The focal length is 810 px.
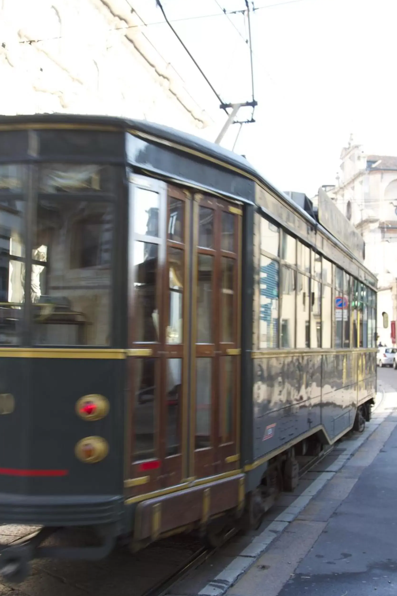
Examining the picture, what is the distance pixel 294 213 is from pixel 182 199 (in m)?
2.56

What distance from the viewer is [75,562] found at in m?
6.10

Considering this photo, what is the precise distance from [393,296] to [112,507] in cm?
7551

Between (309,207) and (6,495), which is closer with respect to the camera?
(6,495)

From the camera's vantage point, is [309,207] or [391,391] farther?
[391,391]

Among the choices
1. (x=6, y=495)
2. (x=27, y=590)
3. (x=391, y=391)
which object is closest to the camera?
(x=6, y=495)

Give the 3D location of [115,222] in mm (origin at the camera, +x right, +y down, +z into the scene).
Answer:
(-493, -445, 4813)

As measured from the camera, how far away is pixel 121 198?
4821mm

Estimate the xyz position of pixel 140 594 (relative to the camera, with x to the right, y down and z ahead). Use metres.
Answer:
(-0.39, 1.96, 5.38)

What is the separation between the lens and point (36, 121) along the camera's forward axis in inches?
189

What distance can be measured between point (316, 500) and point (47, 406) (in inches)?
193

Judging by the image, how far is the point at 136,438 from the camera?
4.80m

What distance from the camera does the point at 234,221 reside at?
6.04 meters

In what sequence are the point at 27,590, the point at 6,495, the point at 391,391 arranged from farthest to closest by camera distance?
the point at 391,391, the point at 27,590, the point at 6,495

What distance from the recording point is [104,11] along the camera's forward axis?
2558cm

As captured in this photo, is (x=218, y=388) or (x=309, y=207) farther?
(x=309, y=207)

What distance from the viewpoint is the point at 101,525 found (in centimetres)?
459

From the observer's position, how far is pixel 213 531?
242 inches

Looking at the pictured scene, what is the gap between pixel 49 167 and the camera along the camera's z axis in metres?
4.79

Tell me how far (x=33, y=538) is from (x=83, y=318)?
1.28 meters

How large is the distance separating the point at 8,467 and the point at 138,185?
71.8 inches

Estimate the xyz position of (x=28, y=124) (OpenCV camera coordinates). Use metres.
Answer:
(-1.00, -1.02, 4.80)

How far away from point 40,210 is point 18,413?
118 cm
